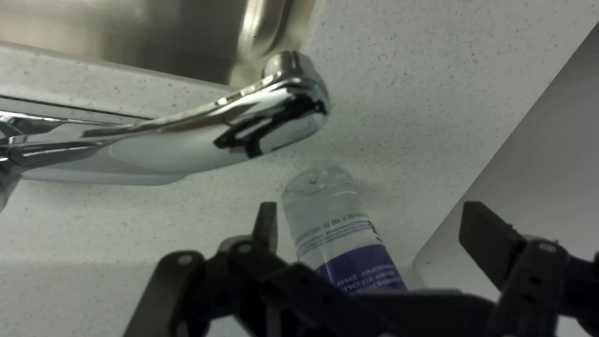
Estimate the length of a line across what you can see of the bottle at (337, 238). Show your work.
True size: about 7.5 cm
Edge pixels: (297, 258), (371, 222)
Size in pixels = sqrt((371 - 297)^2 + (258 - 222)^2) = 82 px
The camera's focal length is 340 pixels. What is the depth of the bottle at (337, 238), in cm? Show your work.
Distance from the camera = focal length * true size / size in pixels = 340 * 7.5 / 82 = 31.1 cm
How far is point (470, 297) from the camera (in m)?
0.095
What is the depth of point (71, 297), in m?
0.309
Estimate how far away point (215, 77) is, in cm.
26.5
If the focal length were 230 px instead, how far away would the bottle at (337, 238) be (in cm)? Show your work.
Distance from the camera = focal length * true size / size in pixels = 230 * 7.5 / 82 = 21.0 cm
